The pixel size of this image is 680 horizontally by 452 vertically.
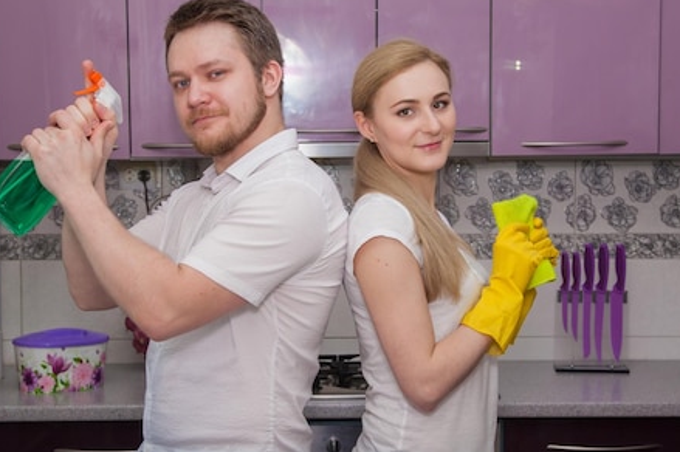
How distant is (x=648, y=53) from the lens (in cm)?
242

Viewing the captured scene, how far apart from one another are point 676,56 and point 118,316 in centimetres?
165

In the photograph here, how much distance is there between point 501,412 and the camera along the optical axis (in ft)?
7.12

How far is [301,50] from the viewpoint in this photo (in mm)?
2425

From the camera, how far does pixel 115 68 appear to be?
241 centimetres

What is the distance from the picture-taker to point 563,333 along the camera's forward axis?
2788mm

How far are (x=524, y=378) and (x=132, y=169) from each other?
122 cm

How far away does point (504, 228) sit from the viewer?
168 centimetres

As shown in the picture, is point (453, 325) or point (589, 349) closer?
point (453, 325)

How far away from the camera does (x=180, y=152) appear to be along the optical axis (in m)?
2.43

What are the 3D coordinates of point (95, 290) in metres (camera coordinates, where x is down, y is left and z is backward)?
(0.11, 0.40, -1.60)

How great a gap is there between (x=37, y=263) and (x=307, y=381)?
1.54 meters

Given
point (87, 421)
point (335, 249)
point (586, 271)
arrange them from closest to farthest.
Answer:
point (335, 249) < point (87, 421) < point (586, 271)

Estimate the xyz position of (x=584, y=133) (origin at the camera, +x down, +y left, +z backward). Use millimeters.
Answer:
(-230, -610, -2437)

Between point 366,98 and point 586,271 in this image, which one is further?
point 586,271

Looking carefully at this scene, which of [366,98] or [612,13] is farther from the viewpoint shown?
[612,13]

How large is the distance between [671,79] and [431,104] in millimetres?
1044

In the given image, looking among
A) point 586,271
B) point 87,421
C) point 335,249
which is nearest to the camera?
point 335,249

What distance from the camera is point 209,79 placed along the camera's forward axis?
1420 mm

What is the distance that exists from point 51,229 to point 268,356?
61.1 inches

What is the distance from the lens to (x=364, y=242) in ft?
4.94

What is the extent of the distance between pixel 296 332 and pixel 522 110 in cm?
123

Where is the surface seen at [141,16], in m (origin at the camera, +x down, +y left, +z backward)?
(-0.51, 0.49, -2.40)
